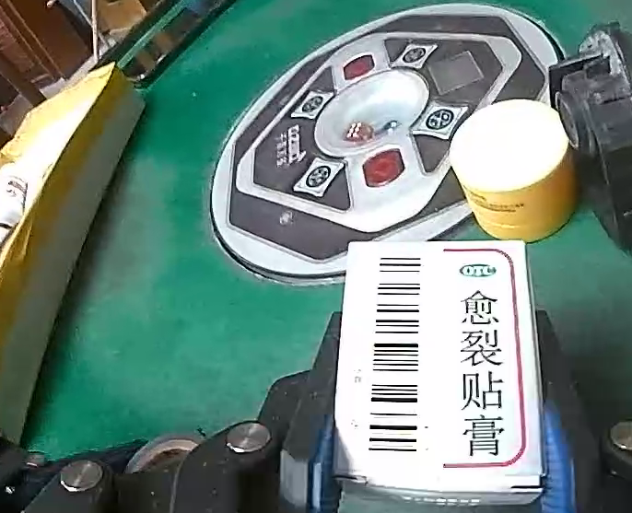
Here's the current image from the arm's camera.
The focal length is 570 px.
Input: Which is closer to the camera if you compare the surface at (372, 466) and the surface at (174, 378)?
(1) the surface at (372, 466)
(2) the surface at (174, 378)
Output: (1)
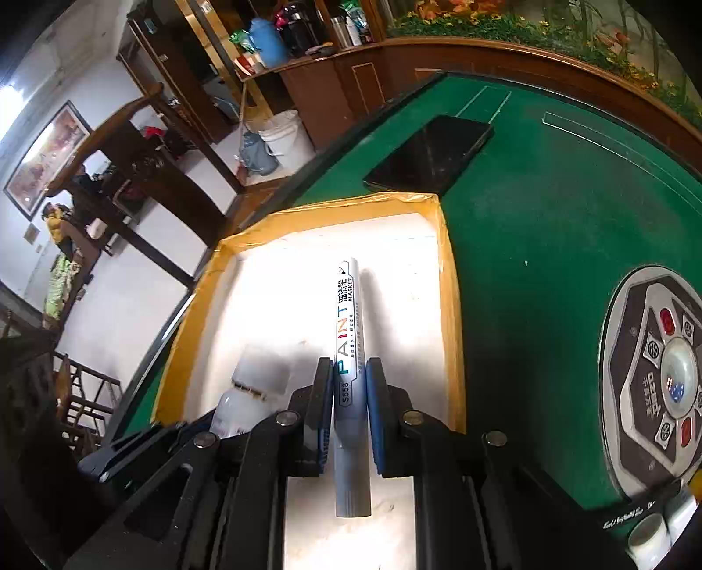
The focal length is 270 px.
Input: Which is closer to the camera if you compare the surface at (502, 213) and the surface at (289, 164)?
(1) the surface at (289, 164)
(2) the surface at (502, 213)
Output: (2)
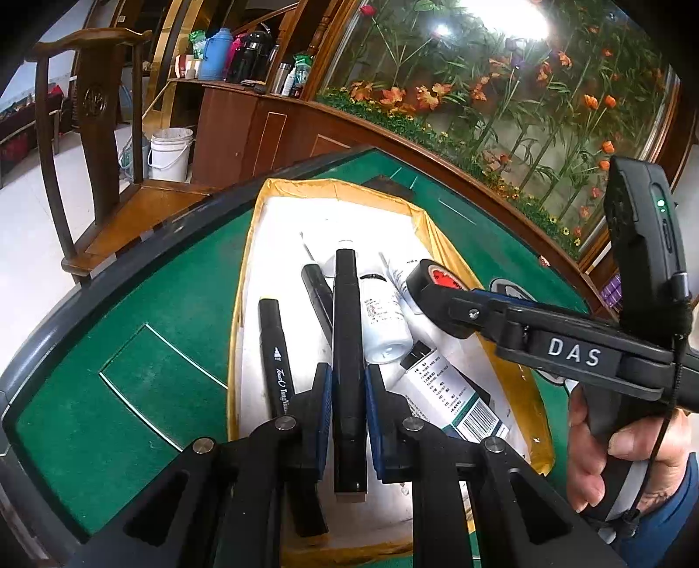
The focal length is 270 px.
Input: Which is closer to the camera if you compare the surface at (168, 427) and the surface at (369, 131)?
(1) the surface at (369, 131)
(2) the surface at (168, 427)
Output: (2)
